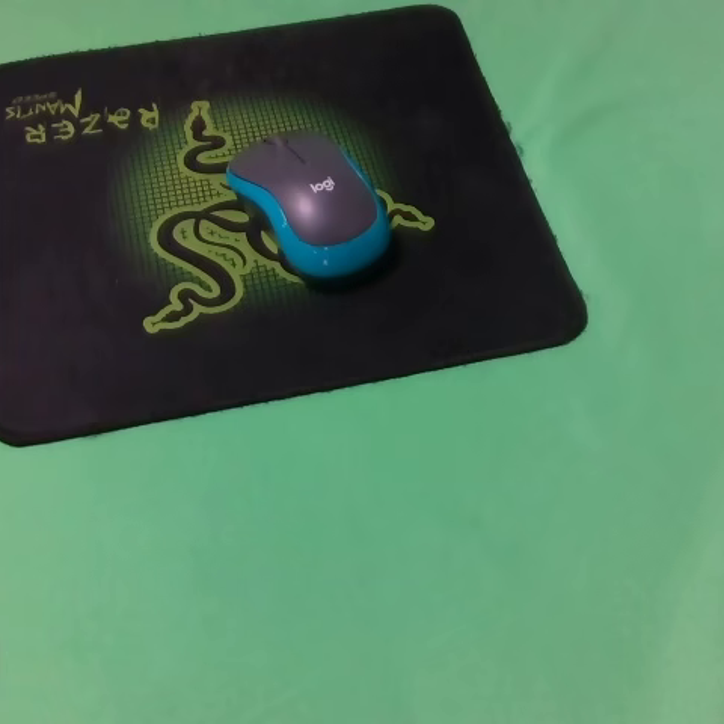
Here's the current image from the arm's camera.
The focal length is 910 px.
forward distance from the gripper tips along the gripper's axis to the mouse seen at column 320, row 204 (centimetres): 31
